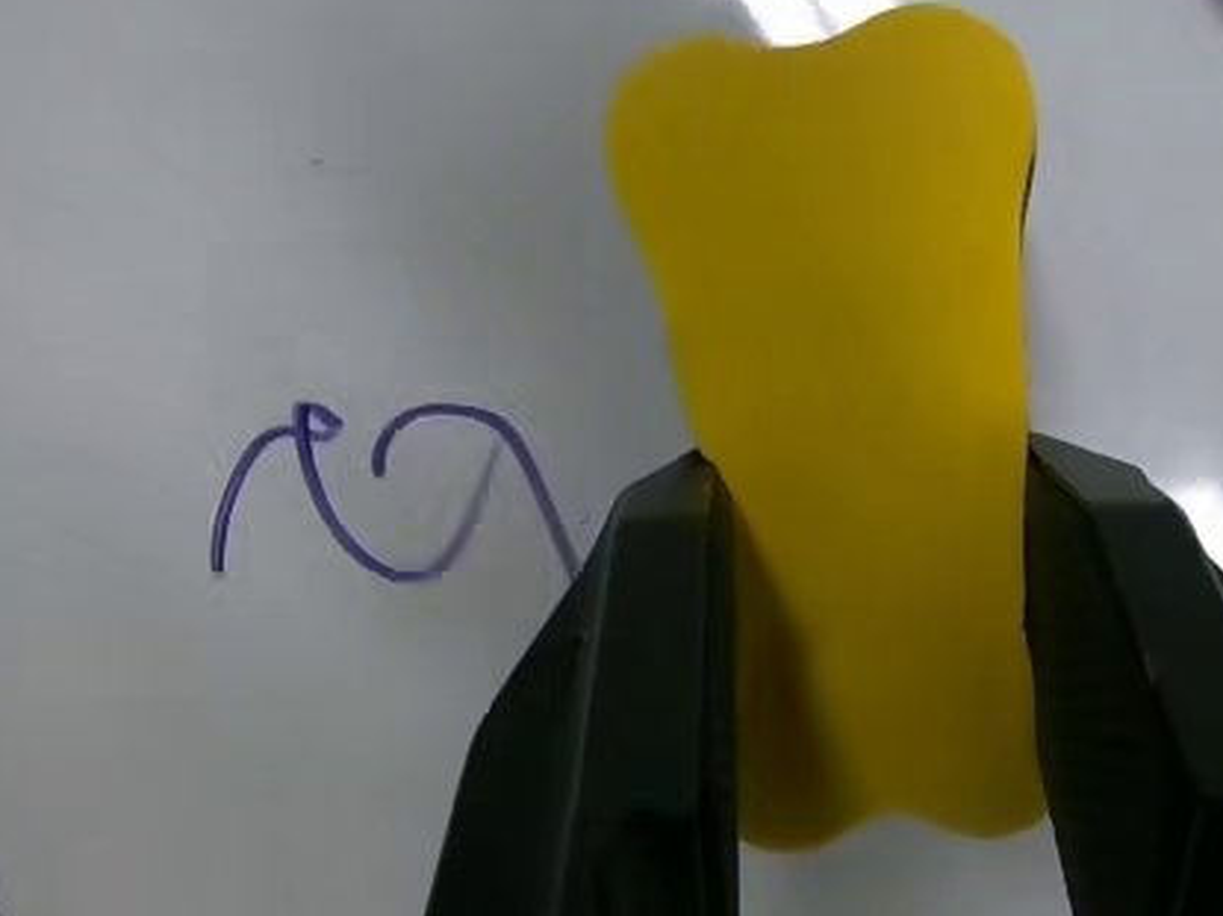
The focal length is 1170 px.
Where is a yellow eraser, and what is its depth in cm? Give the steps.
Position in the image: (832, 269)
Edge pixels: (815, 42), (863, 824)
Apparent span = √((863 - 815)² + (824 - 42)²) = 783 px
Real span ≈ 6.2 cm
Depth = focal length × real span / apparent span = 1170 × 6.2 / 783 = 9.3 cm
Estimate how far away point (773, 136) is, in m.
0.090
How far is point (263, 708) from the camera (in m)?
0.147
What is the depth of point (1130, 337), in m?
0.133
